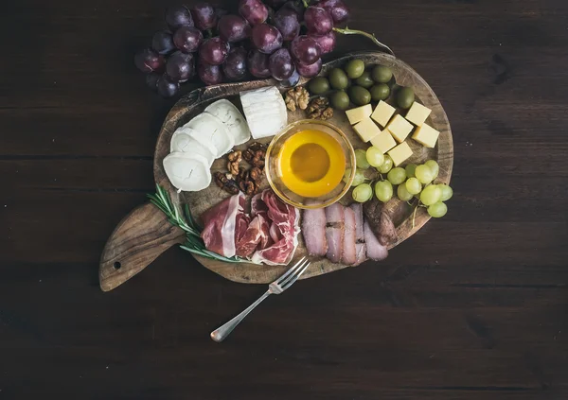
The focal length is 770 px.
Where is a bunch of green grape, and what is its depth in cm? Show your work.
Location: (400, 180)
Opposite edges: (347, 170), (451, 197)
Size in pixels = √((451 − 347)² + (197 − 170)²) = 107 px
True size ≈ 11.8 cm
Depth = focal length × true size / size in pixels = 770 × 11.8 / 107 = 84.9 cm
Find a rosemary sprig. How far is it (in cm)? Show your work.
Location: (186, 226)
Opposite edges: (154, 193), (225, 262)
Size in pixels = √((225 − 154)² + (262 − 193)²) = 99 px
True size ≈ 11.1 cm
Depth = focal length × true size / size in pixels = 770 × 11.1 / 99 = 86.3 cm
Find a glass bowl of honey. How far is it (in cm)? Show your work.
Location: (310, 164)
Opposite edges: (266, 174), (354, 154)
Size in pixels = √((354 − 266)² + (174 − 154)²) = 90 px
True size ≈ 10.1 cm
Depth = focal length × true size / size in pixels = 770 × 10.1 / 90 = 86.4 cm
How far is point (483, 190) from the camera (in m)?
0.898
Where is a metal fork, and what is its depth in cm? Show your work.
Location: (272, 289)
Opposite edges: (213, 339), (309, 260)
Size in pixels = √((309 − 213)² + (339 − 260)²) = 124 px
True size ≈ 14.1 cm
Depth = focal length × true size / size in pixels = 770 × 14.1 / 124 = 87.6 cm
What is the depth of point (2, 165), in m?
0.909
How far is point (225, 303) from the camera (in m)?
0.907
